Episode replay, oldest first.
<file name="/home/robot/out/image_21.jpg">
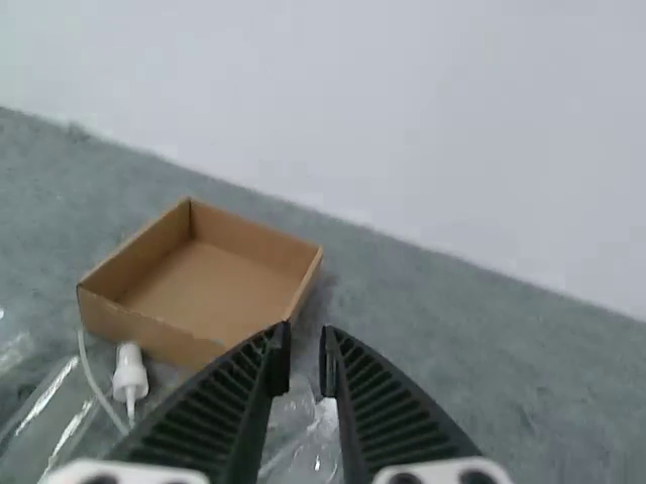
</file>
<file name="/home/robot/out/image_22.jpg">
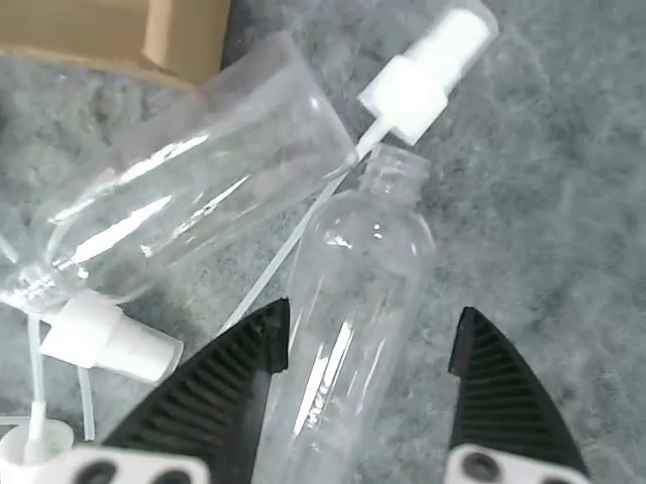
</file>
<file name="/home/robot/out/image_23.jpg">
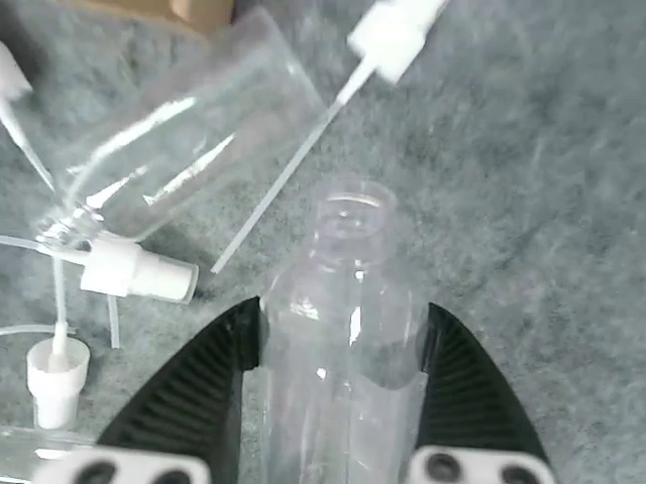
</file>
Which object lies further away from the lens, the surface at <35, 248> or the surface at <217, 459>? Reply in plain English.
The surface at <35, 248> is more distant.
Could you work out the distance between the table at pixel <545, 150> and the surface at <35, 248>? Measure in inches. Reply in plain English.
roughly 8.8 in
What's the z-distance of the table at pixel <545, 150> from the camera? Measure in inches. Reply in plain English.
Maybe 7.4 in.
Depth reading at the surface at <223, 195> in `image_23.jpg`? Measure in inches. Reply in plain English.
7.7 in from the camera.
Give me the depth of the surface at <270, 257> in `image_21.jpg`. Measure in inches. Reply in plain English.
Maybe 18.8 in.
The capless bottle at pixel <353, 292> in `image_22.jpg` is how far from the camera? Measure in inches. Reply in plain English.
Maybe 6.7 in.
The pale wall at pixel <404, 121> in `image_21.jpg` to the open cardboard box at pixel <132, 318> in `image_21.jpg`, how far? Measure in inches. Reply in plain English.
Best guess: 13.6 in.
